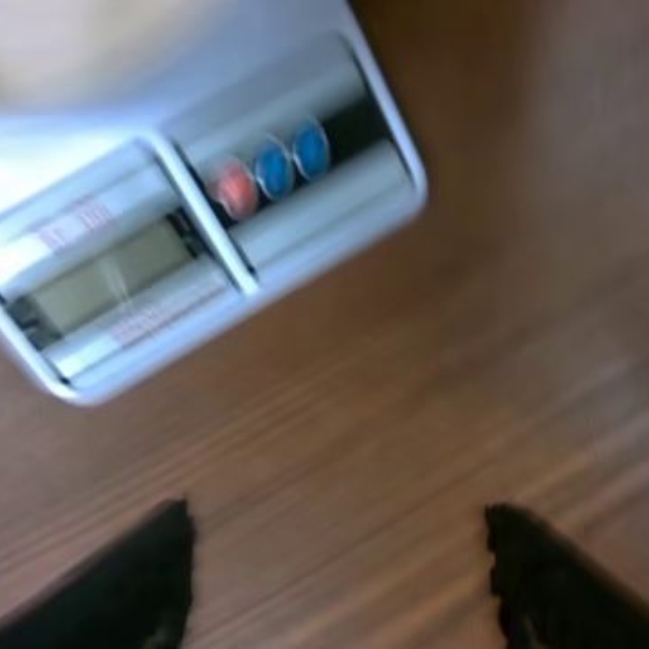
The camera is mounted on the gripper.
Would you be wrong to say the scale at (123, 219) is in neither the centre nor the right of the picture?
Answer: No.
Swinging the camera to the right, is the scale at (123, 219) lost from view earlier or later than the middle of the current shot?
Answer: Earlier.
